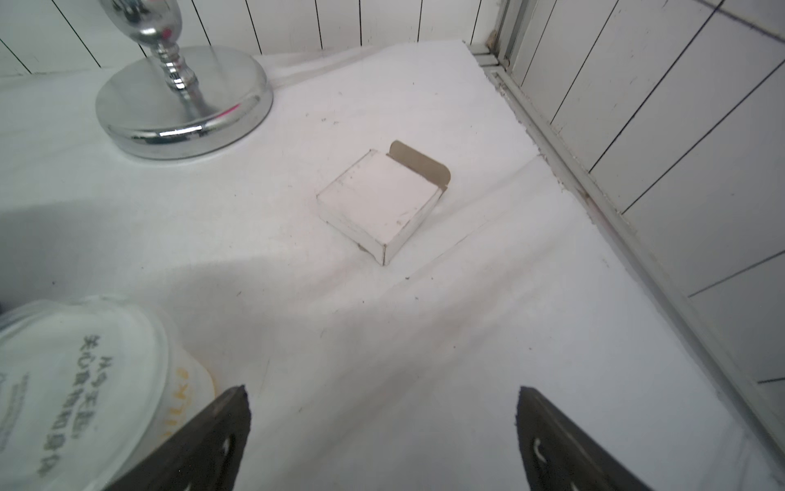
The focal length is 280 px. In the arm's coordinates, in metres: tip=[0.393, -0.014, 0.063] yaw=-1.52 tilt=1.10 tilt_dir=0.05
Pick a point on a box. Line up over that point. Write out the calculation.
Box: pixel (382, 197)
Going straight down, the gripper lands at: (385, 421)
Offset right in the picture: about -0.004 m
Offset up in the picture: about 0.123 m
Picture right, in the arm's axes = (cos(yaw), sin(yaw)) = (cos(-1.52), sin(-1.52)) = (0.051, -0.999)
Picture up, in the arm's axes = (-sin(yaw), cos(yaw)) = (0.999, 0.051)
Move = offset right * picture right + offset up * picture up = -0.004 * (0.051, -0.999) + 0.123 * (0.999, 0.051) = (0.123, 0.010) m
New position = tip + move = (0.393, -0.014) + (0.123, 0.010) = (0.516, -0.004) m
Length of the move = sqrt(0.123^2 + 0.010^2) = 0.123 m
Lined up before moving (within 0.02 m)? 0.123 >= 0.02, so no
